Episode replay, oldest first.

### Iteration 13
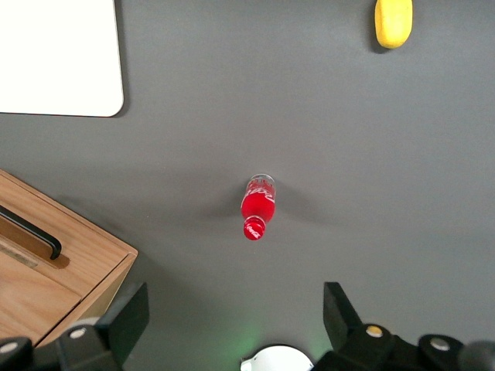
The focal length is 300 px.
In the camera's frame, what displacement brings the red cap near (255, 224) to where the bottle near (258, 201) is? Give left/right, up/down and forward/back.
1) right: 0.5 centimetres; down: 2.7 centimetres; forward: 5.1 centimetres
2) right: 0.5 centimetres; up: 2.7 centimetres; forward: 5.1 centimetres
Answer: 2) right: 0.5 centimetres; up: 2.7 centimetres; forward: 5.1 centimetres

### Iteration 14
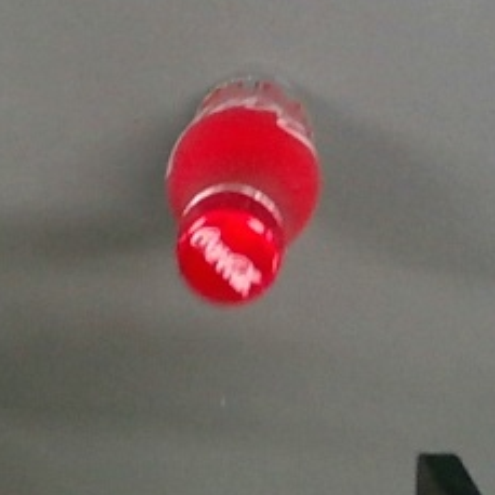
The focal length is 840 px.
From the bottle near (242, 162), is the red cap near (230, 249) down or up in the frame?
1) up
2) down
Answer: 2) down

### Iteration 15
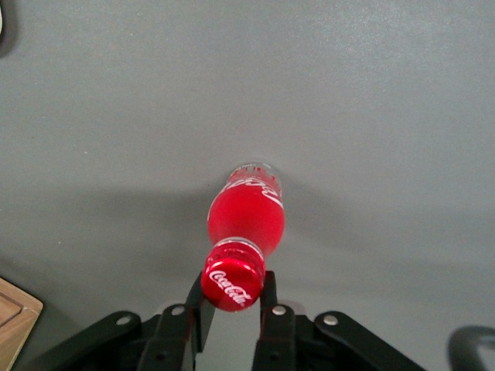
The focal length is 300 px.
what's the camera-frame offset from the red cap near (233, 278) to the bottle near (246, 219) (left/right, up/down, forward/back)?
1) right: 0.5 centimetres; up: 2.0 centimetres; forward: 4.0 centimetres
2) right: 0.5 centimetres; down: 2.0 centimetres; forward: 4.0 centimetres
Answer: 1) right: 0.5 centimetres; up: 2.0 centimetres; forward: 4.0 centimetres
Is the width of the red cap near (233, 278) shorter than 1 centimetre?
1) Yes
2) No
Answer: 2) No
